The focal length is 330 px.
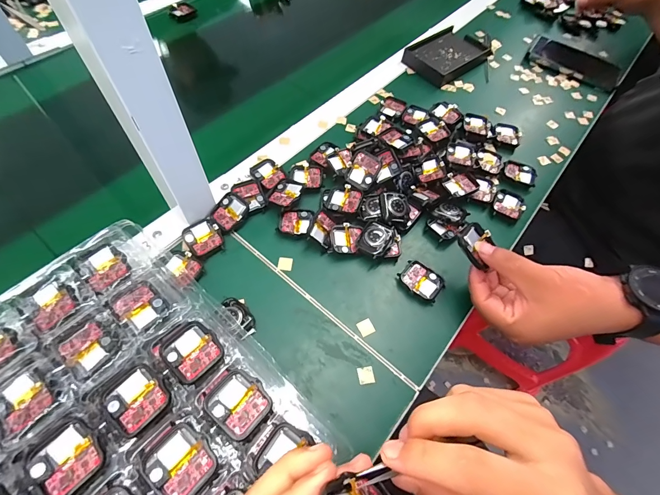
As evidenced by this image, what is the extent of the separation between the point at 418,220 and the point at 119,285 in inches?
12.89

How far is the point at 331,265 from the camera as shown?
0.38 metres

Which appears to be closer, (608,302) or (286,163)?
(608,302)

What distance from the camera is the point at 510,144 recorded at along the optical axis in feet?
1.63

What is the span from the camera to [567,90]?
1.926 ft

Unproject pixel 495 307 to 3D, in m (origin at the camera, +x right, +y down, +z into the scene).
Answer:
(0.161, 0.058, 0.325)

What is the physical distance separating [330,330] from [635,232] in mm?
509

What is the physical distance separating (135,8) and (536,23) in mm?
791

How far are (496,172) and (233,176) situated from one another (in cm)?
36.1

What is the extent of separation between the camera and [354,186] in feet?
1.36

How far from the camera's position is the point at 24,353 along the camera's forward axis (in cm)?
25.7

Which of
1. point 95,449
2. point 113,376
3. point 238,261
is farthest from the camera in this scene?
point 238,261

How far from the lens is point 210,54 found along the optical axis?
3.755 ft

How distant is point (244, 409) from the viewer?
0.25 meters

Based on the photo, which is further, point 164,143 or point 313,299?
point 313,299

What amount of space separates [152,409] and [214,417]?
44 mm

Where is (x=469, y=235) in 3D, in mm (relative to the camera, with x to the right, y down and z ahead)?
(141, -12, 336)

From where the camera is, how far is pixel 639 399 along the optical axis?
44.19 inches

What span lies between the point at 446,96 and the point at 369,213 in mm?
292

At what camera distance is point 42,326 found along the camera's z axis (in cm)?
27.0

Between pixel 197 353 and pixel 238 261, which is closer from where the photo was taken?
pixel 197 353

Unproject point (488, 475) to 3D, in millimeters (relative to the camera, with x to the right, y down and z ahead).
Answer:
(72, 104, 153)

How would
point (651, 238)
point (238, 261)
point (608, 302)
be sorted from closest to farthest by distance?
point (608, 302) → point (238, 261) → point (651, 238)
